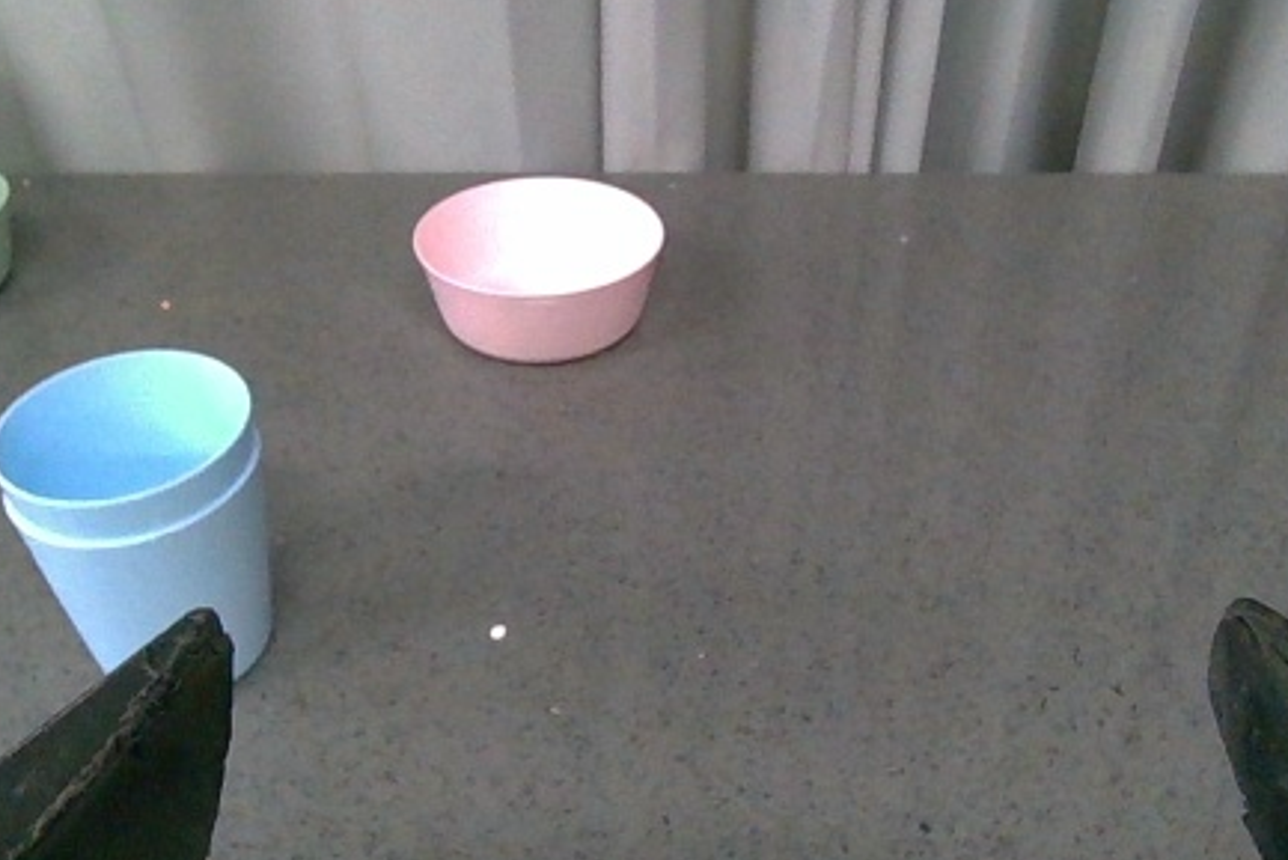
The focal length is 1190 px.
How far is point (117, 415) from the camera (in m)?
0.393
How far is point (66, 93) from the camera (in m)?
0.721
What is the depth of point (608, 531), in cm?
46.1
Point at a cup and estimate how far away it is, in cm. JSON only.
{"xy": [126, 459], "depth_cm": 39.8}
